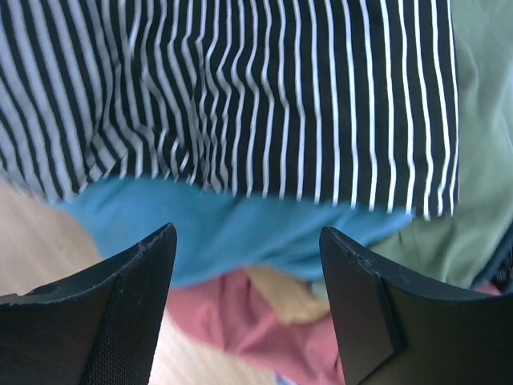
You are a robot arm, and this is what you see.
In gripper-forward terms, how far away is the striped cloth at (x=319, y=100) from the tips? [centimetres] 6.6
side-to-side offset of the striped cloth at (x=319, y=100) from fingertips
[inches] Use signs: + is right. 1.5
